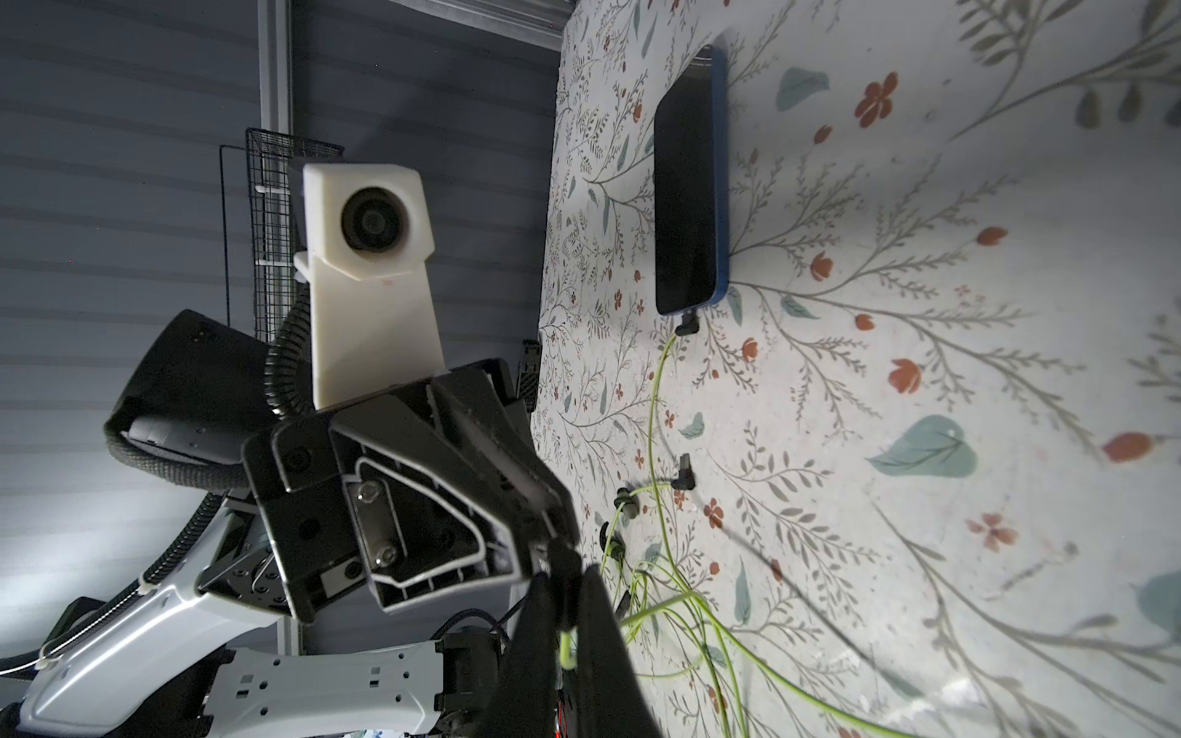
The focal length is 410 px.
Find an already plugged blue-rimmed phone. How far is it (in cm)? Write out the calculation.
Location: (691, 182)
Opposite edges: (690, 62), (692, 309)
Size in the image = sqrt((692 - 690)^2 + (309 - 62)^2) = 247 px
Real size: about 14.7 cm
Distance = focal length * real size / size in the image = 410 * 14.7 / 247 = 24.4 cm
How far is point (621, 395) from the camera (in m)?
0.37
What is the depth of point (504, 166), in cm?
65.5
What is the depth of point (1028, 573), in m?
0.12
